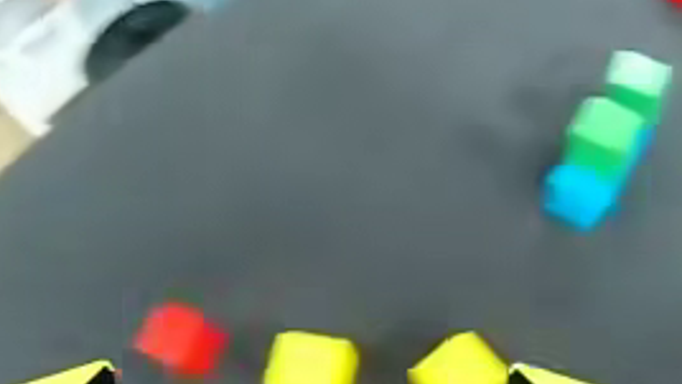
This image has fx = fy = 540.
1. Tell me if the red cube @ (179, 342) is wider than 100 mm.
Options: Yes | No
No
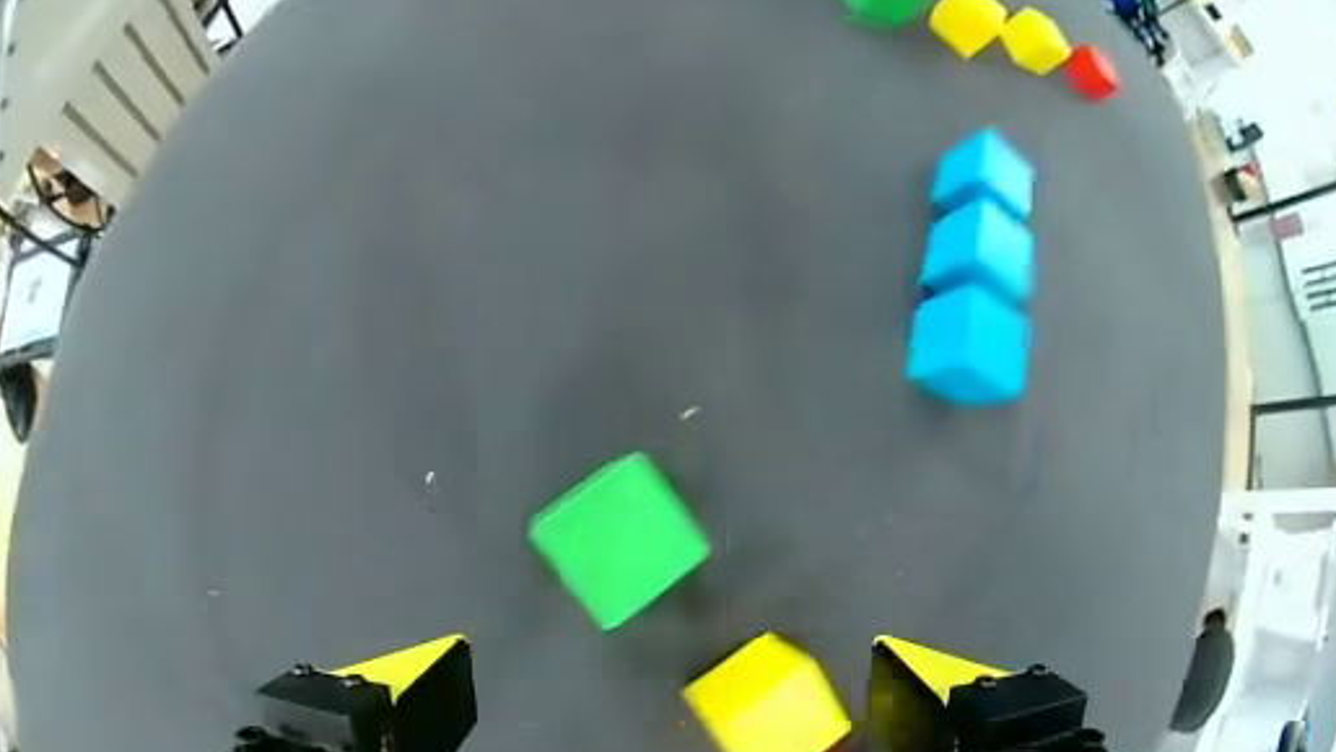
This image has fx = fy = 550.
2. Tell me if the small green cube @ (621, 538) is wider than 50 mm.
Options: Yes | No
No
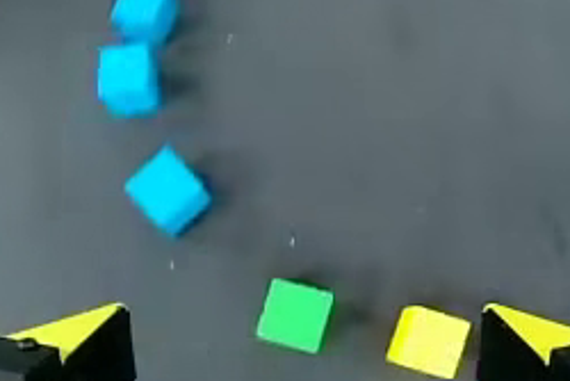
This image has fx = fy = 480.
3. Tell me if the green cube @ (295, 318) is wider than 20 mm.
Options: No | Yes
Yes
